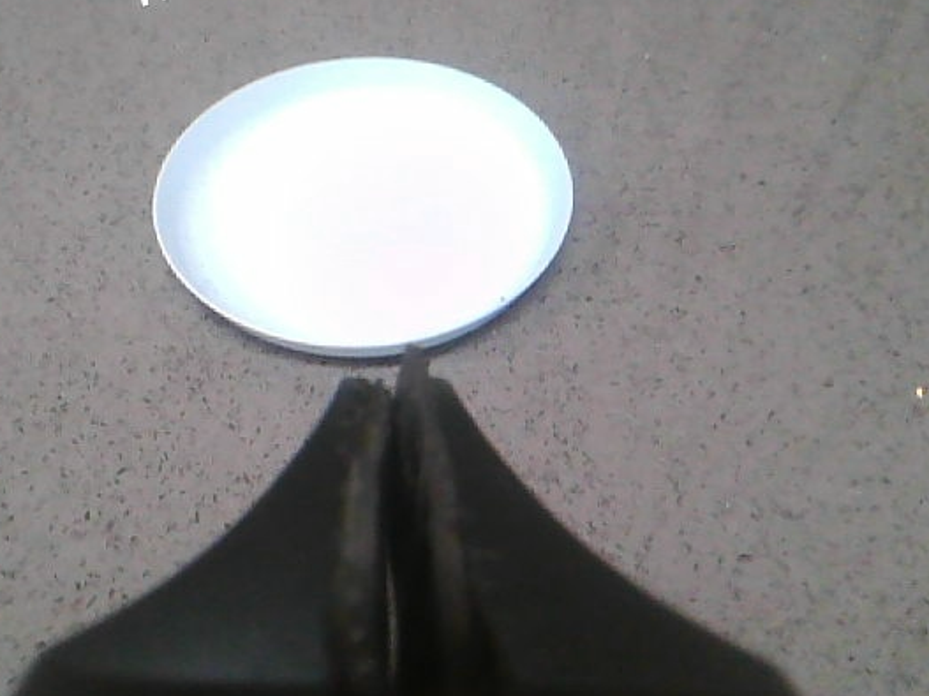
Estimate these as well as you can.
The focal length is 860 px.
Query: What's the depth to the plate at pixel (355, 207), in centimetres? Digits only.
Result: 40.0
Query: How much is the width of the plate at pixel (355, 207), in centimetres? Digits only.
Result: 18.0
